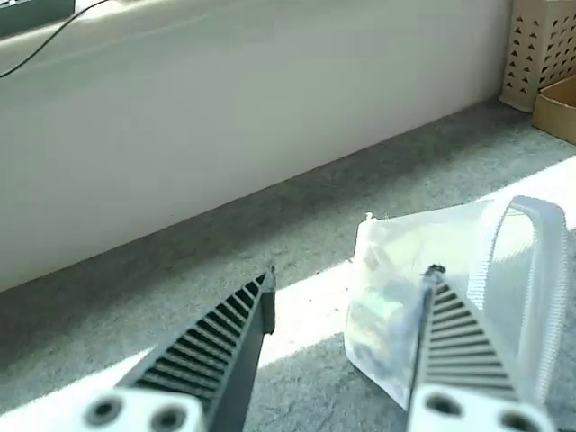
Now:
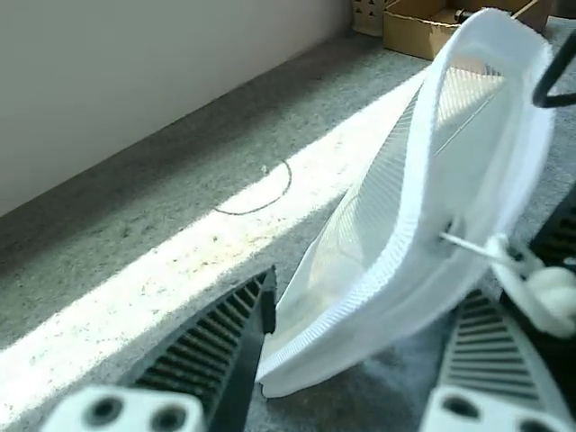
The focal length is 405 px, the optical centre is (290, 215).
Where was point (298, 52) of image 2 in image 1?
[441, 115]
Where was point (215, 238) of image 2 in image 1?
[347, 289]
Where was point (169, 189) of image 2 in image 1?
[310, 231]
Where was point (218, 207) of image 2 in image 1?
[351, 259]
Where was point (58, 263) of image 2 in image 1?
[215, 277]
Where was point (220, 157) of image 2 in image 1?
[357, 210]
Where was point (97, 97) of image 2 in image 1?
[265, 142]
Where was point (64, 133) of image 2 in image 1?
[233, 167]
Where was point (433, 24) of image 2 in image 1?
out of view
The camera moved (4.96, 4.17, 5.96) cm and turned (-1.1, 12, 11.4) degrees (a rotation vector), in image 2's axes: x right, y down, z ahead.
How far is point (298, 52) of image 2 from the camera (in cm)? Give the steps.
Match in image 1: (441, 115)
Lens distortion: small
With the camera's turn undone = (441, 115) rotated by (1.1, -12, -11.4) degrees = (329, 93)
Shift in y = 93 - 52 = 41 px
Pixels from centre = 93 - 215 = -122 px
Depth = (focal length × move down - pixels from centre × move ahead) / shift = (405 × 4.17 - (-122) × 5.96) / 41 = (1688.85 - (-727.12)) / 41 = 2415.97 / 41 = 58.9 cm
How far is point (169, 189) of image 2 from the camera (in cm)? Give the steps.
Match in image 1: (310, 231)
Lens distortion: small
With the camera's turn undone = (310, 231) rotated by (1.1, -12, -11.4) degrees = (227, 228)
Shift in x = 227 - 169 = 58 px
Pixels from centre = 227 - 290 = -63 px
Depth = (focal length × move right - pixels from centre × move ahead) / shift = (405 × 4.96 - (-63) × 5.96) / 58 = (2008.8 - (-375.48)) / 58 = 2384.28 / 58 = 41.1 cm
